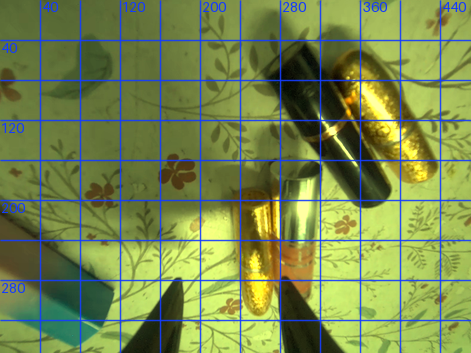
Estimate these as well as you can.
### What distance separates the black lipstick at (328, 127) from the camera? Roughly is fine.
Its depth is about 8 cm.

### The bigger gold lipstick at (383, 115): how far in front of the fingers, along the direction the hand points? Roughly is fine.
2 cm from the fingertips.

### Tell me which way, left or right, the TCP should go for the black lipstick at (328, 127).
Right for the black lipstick at (328, 127).

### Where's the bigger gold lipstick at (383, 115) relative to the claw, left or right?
right

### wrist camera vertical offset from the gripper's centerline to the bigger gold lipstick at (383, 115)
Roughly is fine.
Roughly 7 cm up.

